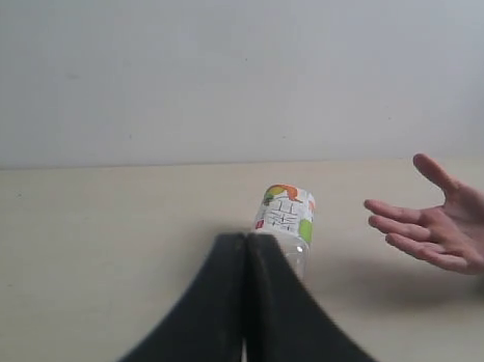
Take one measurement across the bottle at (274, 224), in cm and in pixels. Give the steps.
True size ≈ 5.9 cm
Edge pixels: (255, 220), (311, 234)
Apparent size = √((311 - 255)² + (234 - 220)²) = 58 px
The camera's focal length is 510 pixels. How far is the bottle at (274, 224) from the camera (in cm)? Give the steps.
Depth = focal length × true size / apparent size = 510 × 5.9 / 58 = 51.9 cm
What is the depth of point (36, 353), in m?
0.38
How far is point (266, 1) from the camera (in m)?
0.69
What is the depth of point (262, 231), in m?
0.48
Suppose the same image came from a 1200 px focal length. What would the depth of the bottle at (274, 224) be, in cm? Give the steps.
Depth = focal length × true size / apparent size = 1200 × 5.9 / 58 = 122.1 cm
